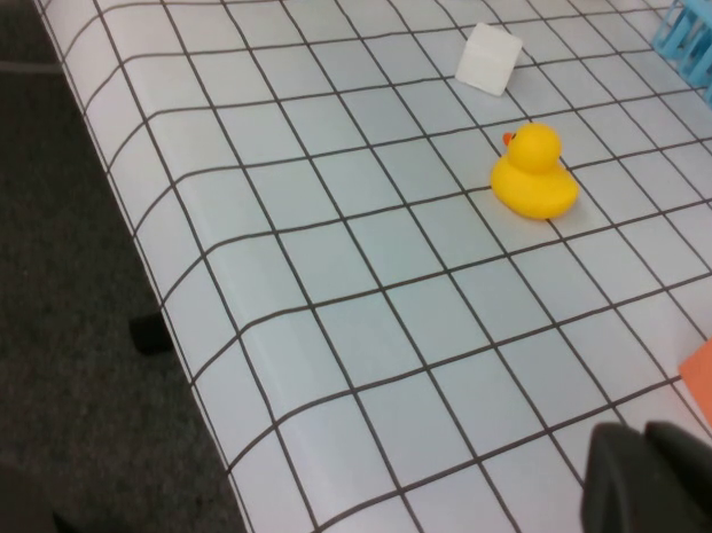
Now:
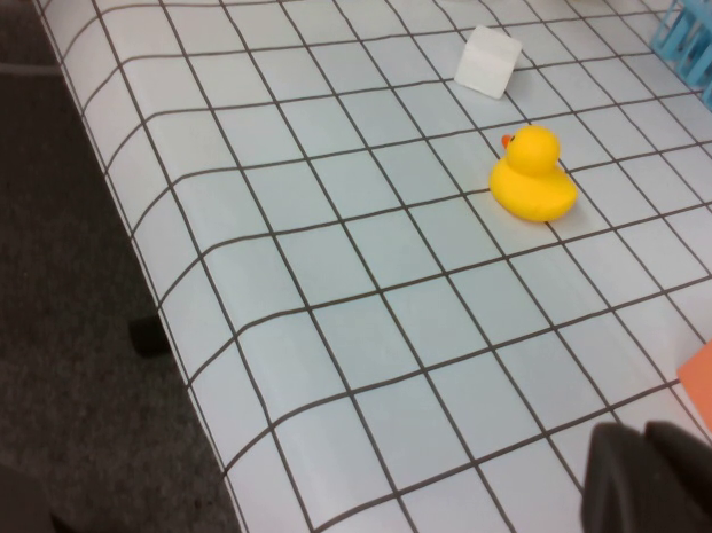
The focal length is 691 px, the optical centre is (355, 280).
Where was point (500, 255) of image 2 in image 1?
[502, 252]
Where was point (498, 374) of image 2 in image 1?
[500, 371]
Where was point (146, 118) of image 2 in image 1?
[148, 117]
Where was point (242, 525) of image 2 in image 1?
[247, 523]
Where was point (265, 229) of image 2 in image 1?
[268, 228]
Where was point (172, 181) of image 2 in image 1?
[174, 180]
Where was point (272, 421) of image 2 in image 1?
[276, 419]
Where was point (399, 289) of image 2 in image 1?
[401, 287]
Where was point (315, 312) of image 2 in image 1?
[318, 310]
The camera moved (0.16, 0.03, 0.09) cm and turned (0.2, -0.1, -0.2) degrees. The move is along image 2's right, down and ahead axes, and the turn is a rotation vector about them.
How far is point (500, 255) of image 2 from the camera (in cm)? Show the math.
In image 1: (502, 252)
Lens distortion: small
Corrected for the turn = (502, 252) rotated by (-0.2, 0.1, 0.2) degrees = (503, 255)
Disparity in x = 503 - 500 = 3 px, too small to triangulate
Depth by eye: about 38.4 cm
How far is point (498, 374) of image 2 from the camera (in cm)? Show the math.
In image 1: (500, 371)
Lens distortion: small
Corrected for the turn = (500, 371) rotated by (-0.2, 0.1, 0.2) degrees = (501, 374)
Disparity in x = 501 - 498 = 3 px, too small to triangulate
Depth by eye: about 33.7 cm
